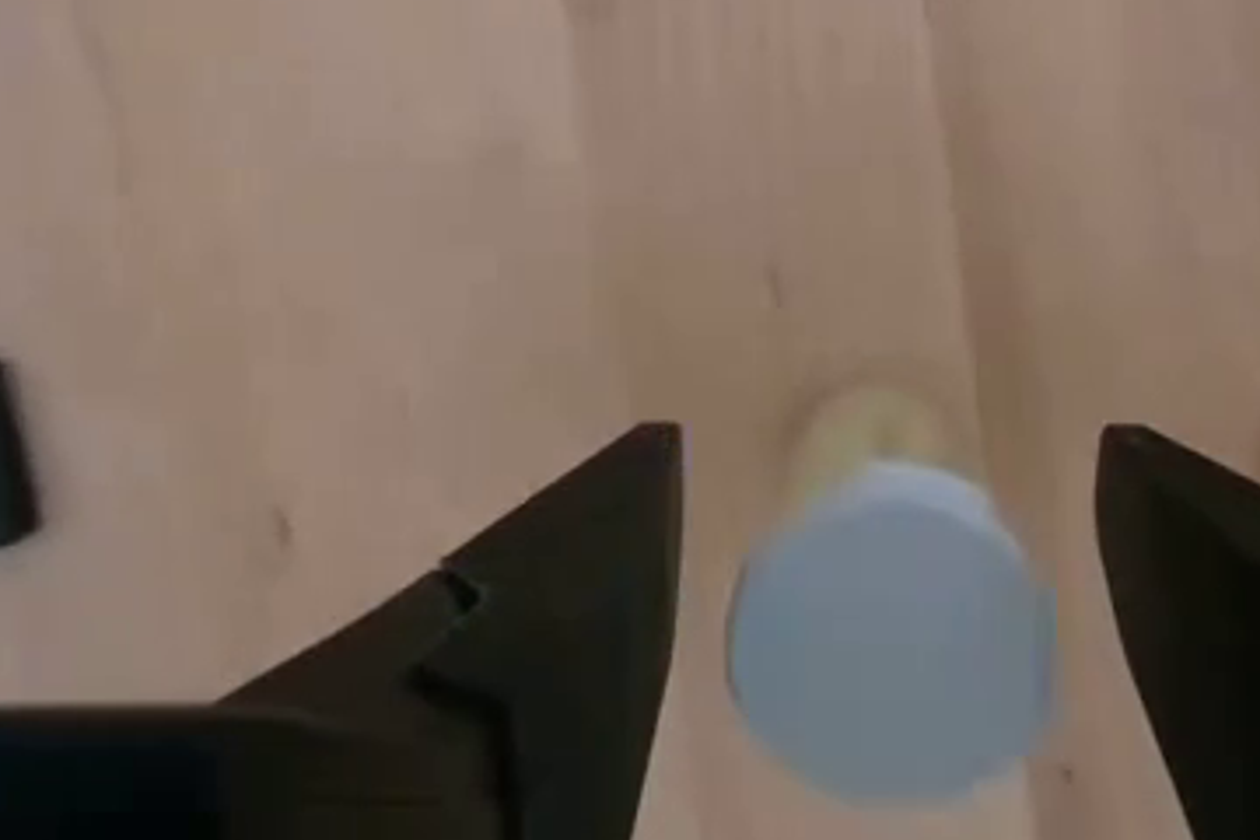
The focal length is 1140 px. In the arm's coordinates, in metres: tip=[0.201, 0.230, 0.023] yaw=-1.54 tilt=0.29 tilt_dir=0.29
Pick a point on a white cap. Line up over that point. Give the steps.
White cap: at (887, 628)
Where the gripper would land: (909, 467)
Gap right in the image ≈ -0.002 m
Gap up in the image ≈ -0.009 m
Image right, in the arm's axes = (cos(yaw), sin(yaw)) = (cos(-1.54), sin(-1.54)) = (0.031, -1.000)
Image up, in the arm's axes = (-sin(yaw), cos(yaw)) = (1.000, 0.031)
Move = gap right · image right + gap up · image up = -0.002 · (0.031, -1.000) + (-0.009) · (1.000, 0.031) = (-0.009, 0.002) m
Target = tip + move = (0.201, 0.230) + (-0.009, 0.002) = (0.192, 0.232) m
Length of the move = √((-0.009)² + 0.002²) = 0.009 m
Lined up to begin with (within 0.02 m)? 0.009 < 0.02, so yes
